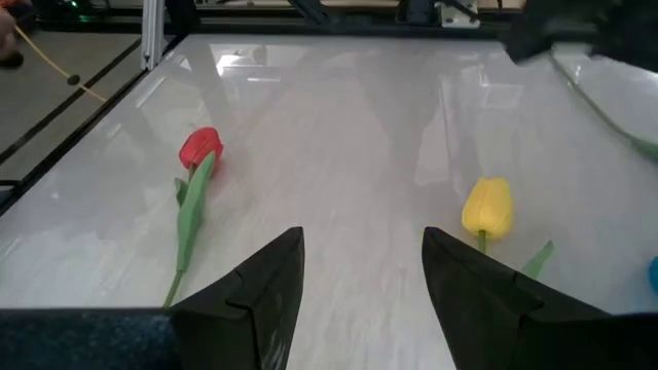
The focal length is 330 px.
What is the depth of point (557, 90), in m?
0.376
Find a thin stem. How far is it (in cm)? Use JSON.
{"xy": [179, 272], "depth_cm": 24.7}
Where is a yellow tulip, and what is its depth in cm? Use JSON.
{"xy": [487, 212], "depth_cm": 23.5}
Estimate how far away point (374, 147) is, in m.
0.331
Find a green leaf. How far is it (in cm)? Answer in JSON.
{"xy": [190, 214], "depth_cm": 26.7}
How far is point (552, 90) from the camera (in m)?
0.377
